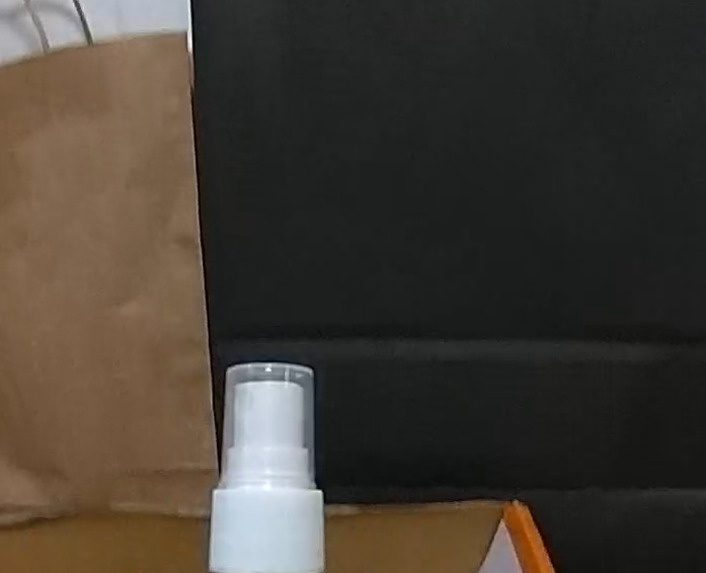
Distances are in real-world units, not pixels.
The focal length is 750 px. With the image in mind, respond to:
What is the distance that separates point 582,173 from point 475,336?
7.7cm

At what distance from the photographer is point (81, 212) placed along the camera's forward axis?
348 mm

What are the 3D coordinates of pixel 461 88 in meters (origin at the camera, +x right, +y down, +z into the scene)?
(0.042, -0.076, 0.278)

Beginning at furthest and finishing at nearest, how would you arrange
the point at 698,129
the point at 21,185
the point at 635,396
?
the point at 21,185, the point at 635,396, the point at 698,129

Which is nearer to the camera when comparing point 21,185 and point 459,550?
point 459,550

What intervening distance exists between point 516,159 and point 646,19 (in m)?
0.078

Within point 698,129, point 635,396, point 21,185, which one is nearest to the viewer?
point 698,129

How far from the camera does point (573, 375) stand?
0.956 feet

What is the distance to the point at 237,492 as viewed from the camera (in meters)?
0.127

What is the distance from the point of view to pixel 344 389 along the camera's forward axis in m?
0.302

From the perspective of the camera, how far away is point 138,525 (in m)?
0.280

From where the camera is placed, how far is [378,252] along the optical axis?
0.292 meters

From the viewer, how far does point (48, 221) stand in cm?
35.0

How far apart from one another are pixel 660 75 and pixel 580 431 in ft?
0.478

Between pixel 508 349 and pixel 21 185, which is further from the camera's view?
pixel 21 185

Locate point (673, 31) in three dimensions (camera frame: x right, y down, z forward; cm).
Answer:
(12.4, -10.2, 26.2)

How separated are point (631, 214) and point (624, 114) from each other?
38 mm

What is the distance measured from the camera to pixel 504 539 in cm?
26.7

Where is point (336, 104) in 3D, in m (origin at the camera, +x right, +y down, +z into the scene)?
(-0.005, -0.070, 0.284)

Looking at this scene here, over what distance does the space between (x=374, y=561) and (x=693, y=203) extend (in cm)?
18.9

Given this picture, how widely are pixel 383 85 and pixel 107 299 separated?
0.168 m

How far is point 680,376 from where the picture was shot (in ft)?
0.937
